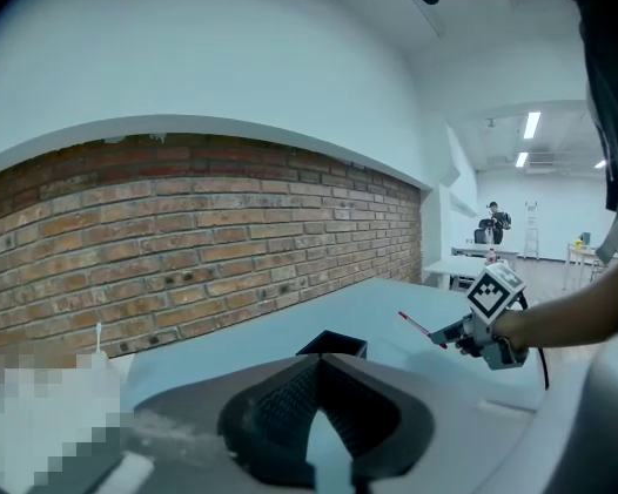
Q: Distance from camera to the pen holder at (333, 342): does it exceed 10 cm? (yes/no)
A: yes
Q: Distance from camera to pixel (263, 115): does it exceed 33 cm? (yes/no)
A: yes
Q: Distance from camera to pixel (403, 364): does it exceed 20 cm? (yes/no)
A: yes
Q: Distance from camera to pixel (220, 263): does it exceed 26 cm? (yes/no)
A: yes
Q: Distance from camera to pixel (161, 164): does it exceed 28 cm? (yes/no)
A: yes
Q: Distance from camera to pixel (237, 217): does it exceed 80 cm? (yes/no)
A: no
